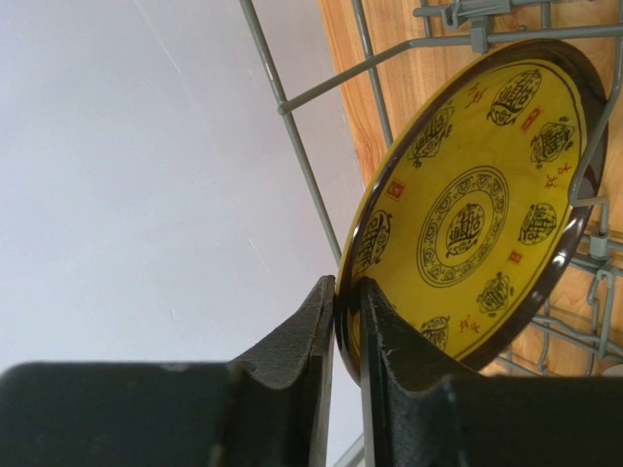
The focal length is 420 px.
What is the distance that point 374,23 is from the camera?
9.28 inches

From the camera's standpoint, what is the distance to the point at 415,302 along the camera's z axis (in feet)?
0.563

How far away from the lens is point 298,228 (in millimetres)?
316

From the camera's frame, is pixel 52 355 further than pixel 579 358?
No

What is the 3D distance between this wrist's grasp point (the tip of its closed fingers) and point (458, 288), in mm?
64

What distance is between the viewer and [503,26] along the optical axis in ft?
0.599

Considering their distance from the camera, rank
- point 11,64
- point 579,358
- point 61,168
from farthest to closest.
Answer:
point 579,358
point 61,168
point 11,64

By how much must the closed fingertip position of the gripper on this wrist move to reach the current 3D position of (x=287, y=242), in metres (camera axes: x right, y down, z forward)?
(-0.030, -0.014, 0.166)

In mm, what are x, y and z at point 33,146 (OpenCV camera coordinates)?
(-127, -40, 204)

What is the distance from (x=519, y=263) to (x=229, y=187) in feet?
0.574

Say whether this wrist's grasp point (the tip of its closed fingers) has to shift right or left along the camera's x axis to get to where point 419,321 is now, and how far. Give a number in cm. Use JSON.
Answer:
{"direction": "right", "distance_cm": 3.3}

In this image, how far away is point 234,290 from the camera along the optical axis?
298 mm

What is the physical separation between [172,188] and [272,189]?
0.222 feet

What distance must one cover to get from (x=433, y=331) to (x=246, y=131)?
166mm

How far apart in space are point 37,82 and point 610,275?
0.287 m

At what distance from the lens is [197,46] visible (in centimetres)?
23.4

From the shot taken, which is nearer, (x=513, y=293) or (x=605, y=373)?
(x=513, y=293)

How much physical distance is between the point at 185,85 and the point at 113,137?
47 millimetres

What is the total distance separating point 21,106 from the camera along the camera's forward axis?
0.647 feet

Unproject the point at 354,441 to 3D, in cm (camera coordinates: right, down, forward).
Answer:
(4.7, 22.8, 45.6)

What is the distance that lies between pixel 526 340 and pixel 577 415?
0.989 feet

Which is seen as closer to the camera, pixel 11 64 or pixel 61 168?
pixel 11 64

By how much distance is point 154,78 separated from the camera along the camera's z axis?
0.226 m

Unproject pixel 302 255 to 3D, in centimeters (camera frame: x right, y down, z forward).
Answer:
(-0.6, 1.7, 32.7)

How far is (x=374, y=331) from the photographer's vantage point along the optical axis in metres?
0.094

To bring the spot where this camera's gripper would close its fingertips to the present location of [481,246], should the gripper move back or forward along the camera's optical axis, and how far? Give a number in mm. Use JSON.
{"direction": "forward", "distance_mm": 33}

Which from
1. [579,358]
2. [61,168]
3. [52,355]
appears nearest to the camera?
[61,168]
